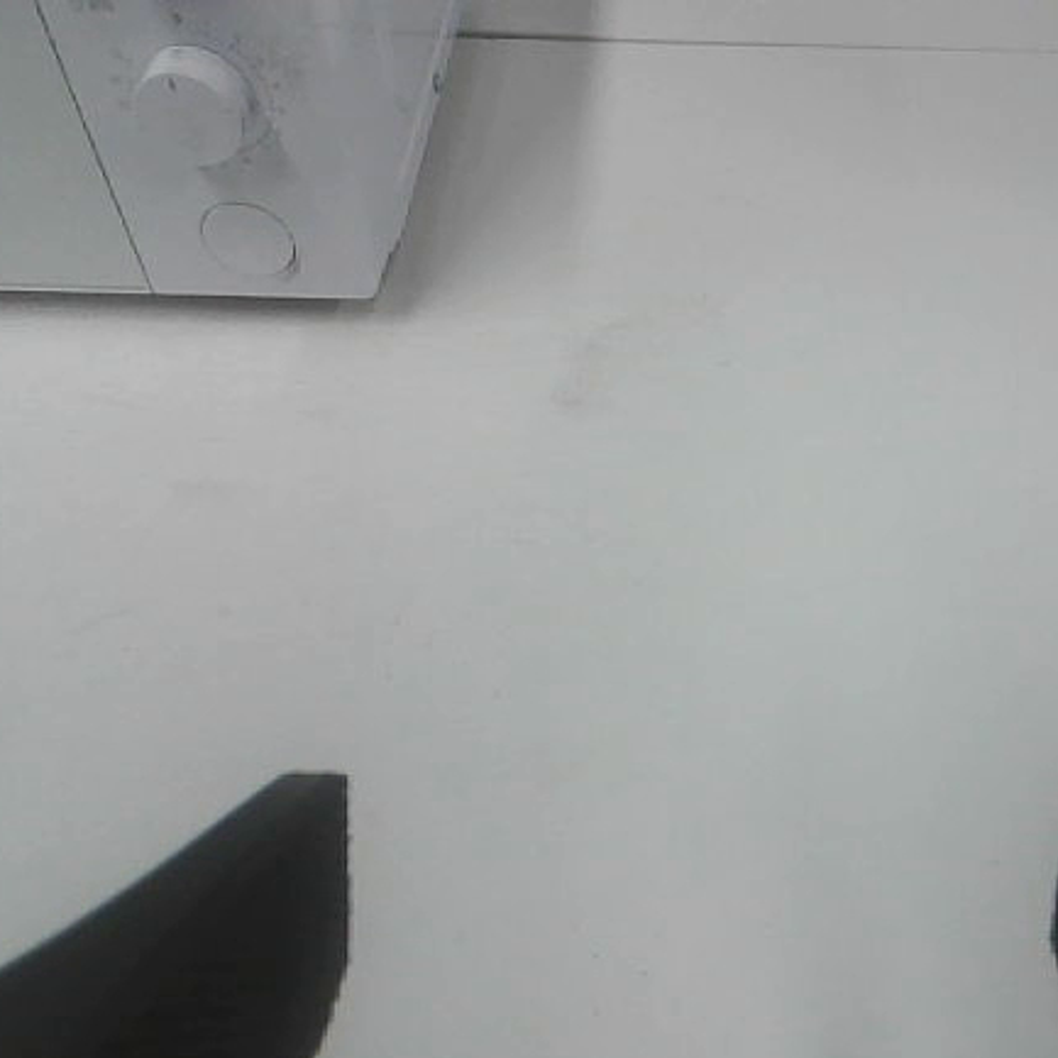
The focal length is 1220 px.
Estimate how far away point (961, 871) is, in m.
0.366
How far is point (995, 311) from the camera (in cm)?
54.0
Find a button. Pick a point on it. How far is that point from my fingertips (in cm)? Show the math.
Where the fingertips would meet: pixel (708, 853), depth ≈ 12.0 cm
Button: pixel (248, 238), depth ≈ 48.5 cm
Ahead = object depth - fingertip depth = 48.5 - 12.0 = 36.5 cm
Right of the fingertips ≈ -18.1 cm
Down from the fingertips ≈ -14.9 cm
Distance = sqrt(ahead^2 + right^2 + down^2) = sqrt(36.5^2 + (-18.1)^2 + (-14.9)^2) = 43.4 cm
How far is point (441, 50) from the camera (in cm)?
62.1
